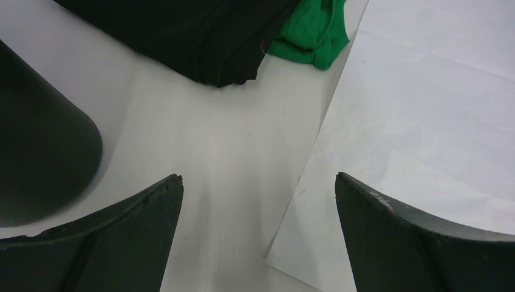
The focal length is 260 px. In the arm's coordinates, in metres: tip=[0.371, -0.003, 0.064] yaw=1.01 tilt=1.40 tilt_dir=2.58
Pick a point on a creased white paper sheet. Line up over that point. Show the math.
Creased white paper sheet: at (417, 133)
Spot straight below the gripper: (258, 206)
Error right in the picture ≈ 0.139 m
Error up in the picture ≈ 0.063 m
Picture right, in the arm's axes = (cos(yaw), sin(yaw)) = (cos(1.01), sin(1.01)) = (0.532, 0.847)
Picture up, in the arm's axes = (-sin(yaw), cos(yaw)) = (-0.847, 0.532)
Move = error right × picture right + error up × picture up = 0.139 × (0.532, 0.847) + 0.063 × (-0.847, 0.532) = (0.021, 0.151) m
New position = tip + move = (0.371, -0.003) + (0.021, 0.151) = (0.392, 0.148) m
Length of the move = √(0.021² + 0.151²) = 0.152 m
Lined up before moving (within 0.02 m)? 0.152 ≥ 0.02, so no
